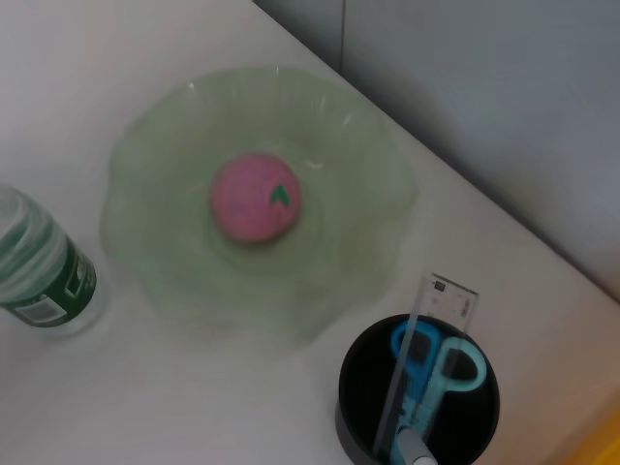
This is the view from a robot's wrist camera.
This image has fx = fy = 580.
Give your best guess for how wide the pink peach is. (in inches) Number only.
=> 2.5
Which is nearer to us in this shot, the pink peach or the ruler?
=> ruler
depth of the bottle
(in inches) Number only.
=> 13.2
